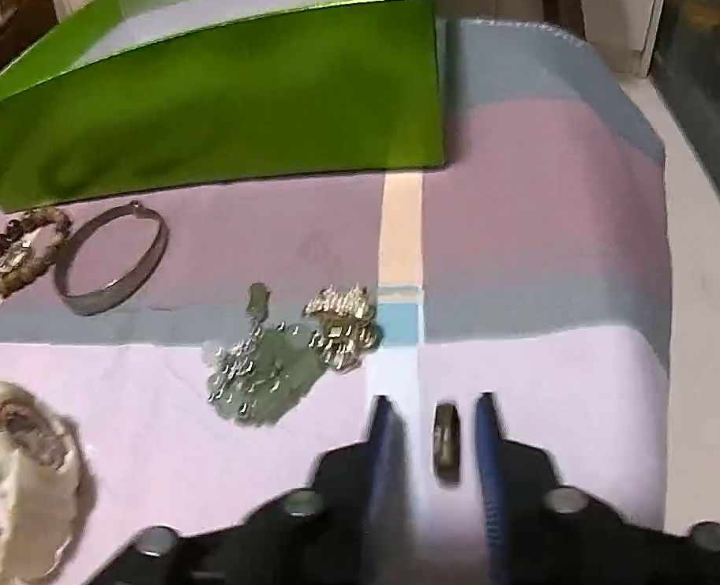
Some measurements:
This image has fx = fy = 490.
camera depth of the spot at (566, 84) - 0.213 m
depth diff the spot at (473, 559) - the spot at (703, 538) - 0.046 m
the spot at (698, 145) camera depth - 0.801 m
